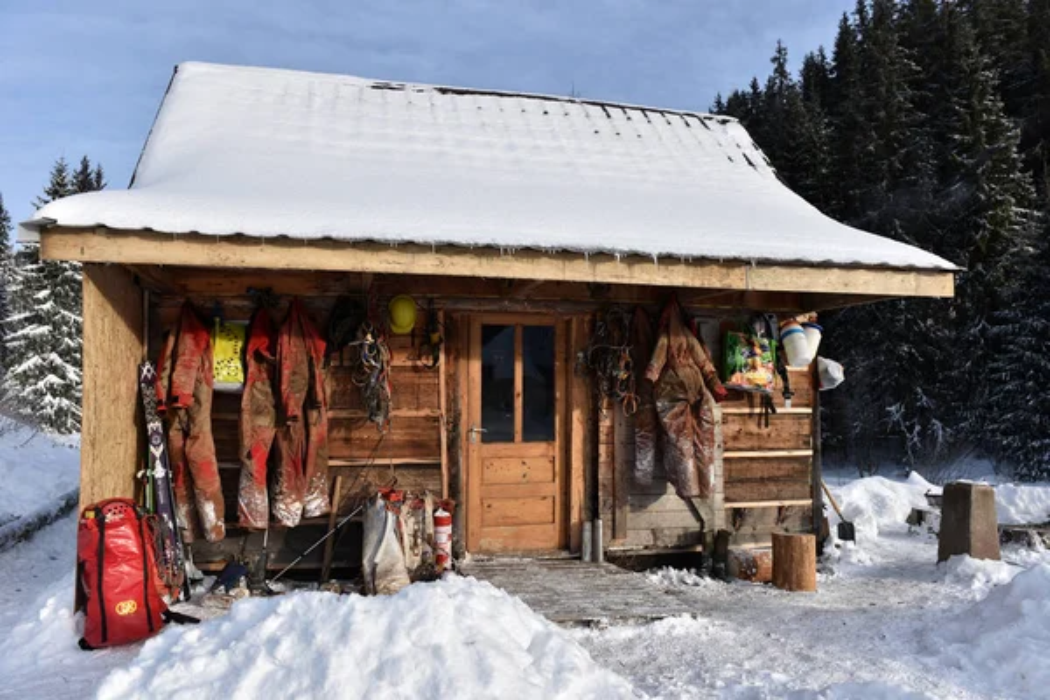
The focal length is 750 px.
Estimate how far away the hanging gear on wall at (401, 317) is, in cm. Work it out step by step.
Endpoints: (402, 294), (402, 335)
Physical size ≈ 34.0 cm
Size in pixels = 335 - 294 = 41 px
Distance from the camera = focal length · physical size / size in pixels = 750 · 34.0 / 41 = 622.0 cm
